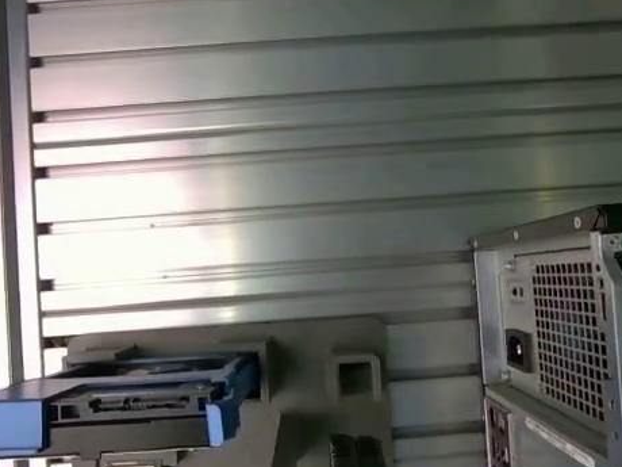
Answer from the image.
What's the range from the camera to the spot at pixel 455,240? -> 37.8 centimetres.
Estimate the true distance between the spot at pixel 455,240 and the spot at pixel 302,447. -> 17.8 centimetres.
Estimate depth: the spot at pixel 421,80. -> 38.8 centimetres.
dist the spot at pixel 421,80 to the spot at pixel 112,130? -> 22.3 centimetres.
Compute the depth of the spot at pixel 302,447 in camera coordinates. -> 35.8 centimetres.
Estimate the real-world distance between the spot at pixel 153,229 and the spot at pixel 238,233. -> 6.0 centimetres.
what is distance of the spot at pixel 112,130 to the camera -> 38.4 centimetres.
How far from the camera would you say the spot at pixel 6,236 is? -> 37.7 centimetres.
